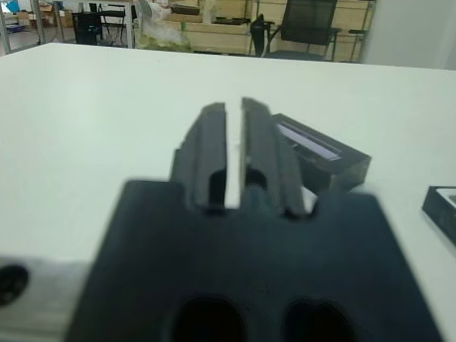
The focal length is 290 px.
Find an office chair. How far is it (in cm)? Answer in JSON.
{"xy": [307, 26], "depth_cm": 245.3}
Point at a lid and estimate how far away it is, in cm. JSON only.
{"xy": [320, 154], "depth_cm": 23.3}
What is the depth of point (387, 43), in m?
2.521
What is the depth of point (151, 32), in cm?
242.9
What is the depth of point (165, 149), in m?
0.276
